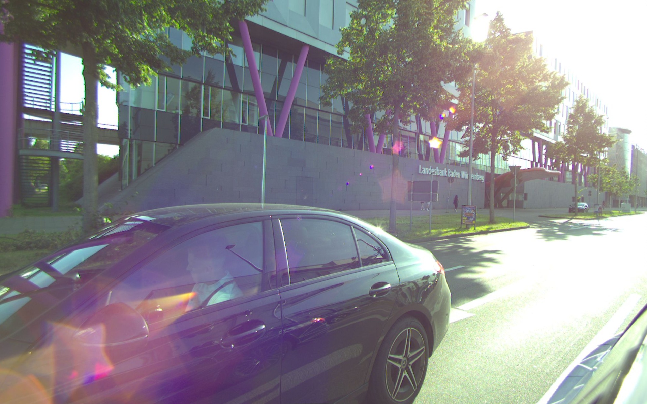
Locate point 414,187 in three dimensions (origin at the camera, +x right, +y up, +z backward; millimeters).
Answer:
(4197, 443, -14771)

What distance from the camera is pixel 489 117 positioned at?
68.3 feet

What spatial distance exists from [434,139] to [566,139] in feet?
39.8

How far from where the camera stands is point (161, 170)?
1801 centimetres

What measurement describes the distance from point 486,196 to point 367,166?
76.2 feet

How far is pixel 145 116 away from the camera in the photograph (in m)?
19.6

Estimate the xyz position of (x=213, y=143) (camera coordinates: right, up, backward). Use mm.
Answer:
(-6261, 3132, -19829)

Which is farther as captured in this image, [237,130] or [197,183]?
[237,130]

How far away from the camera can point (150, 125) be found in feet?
65.0

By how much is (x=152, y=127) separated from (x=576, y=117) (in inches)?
1481

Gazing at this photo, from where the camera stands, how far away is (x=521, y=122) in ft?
57.5

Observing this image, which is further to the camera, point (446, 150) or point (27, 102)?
point (446, 150)

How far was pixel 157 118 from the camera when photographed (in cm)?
2007

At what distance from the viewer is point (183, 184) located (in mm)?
18766

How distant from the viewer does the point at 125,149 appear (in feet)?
65.6

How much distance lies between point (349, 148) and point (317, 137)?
2.80 metres

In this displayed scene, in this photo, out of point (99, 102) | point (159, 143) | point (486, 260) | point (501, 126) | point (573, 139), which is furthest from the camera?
point (573, 139)

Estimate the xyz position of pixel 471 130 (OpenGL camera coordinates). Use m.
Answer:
(9.13, 3.93, -20.08)

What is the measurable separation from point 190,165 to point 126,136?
4013 millimetres

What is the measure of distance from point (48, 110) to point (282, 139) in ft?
52.1

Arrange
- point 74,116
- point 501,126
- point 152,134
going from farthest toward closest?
point 74,116 > point 152,134 > point 501,126

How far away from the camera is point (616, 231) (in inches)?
643

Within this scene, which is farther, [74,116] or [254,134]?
[74,116]
